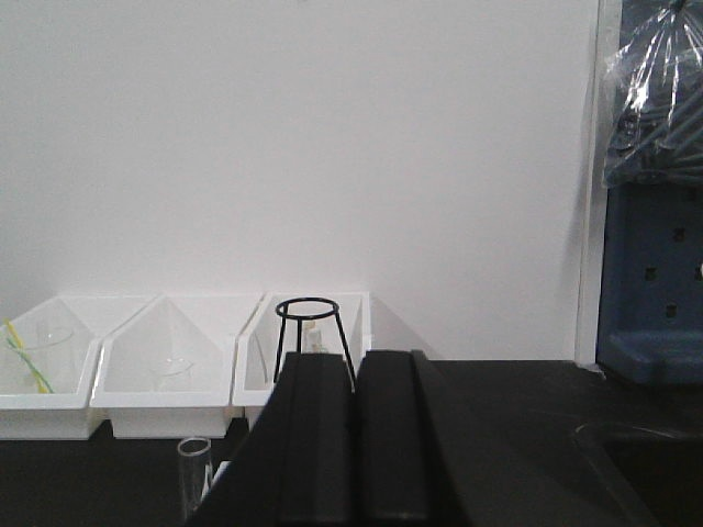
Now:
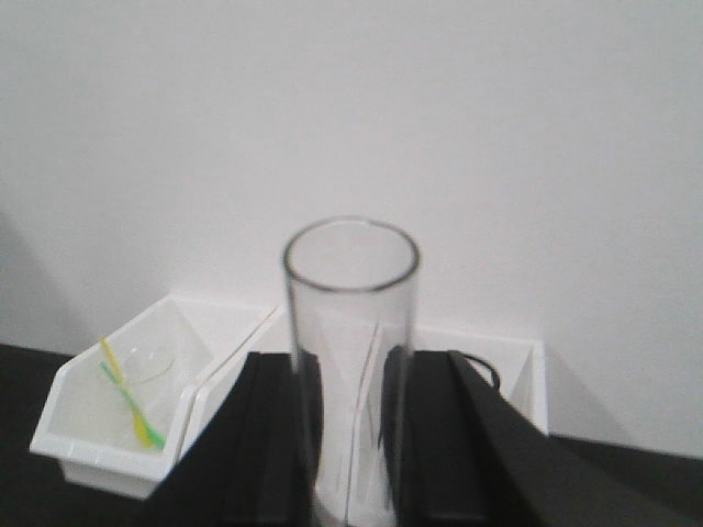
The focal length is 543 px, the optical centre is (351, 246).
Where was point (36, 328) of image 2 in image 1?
out of view
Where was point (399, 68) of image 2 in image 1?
[248, 96]
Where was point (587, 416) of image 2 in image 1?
[405, 345]
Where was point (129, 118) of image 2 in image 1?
[20, 139]
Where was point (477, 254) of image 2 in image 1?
[317, 230]
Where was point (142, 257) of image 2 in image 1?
[30, 262]
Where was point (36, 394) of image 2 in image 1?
out of view
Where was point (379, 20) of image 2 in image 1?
[231, 62]
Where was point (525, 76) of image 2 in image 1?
[336, 101]
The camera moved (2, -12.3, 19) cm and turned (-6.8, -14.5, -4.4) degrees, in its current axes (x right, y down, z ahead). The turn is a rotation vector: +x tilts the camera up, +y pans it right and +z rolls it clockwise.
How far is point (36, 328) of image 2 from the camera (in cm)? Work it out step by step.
Same point in image 1: out of view, so can't triangulate
Depth by eye: about 81.5 cm
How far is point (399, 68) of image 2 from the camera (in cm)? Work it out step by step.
Same point in image 1: (248, 96)
Lens distortion: small
With the camera's turn undone = (248, 96) rotated by (6.8, 14.5, 4.4) degrees = (400, 24)
Disparity in y = 24 - 68 = -44 px
Pixels from centre = 24 - 246 = -222 px
Depth = (focal length * move down - pixels from centre * move ahead) / disparity = (543 * (-12.3) - (-222) * 19) / (-44) = (-6678.9 - (-4218)) / (-44) = -2460.9 / (-44) = 55.9 cm
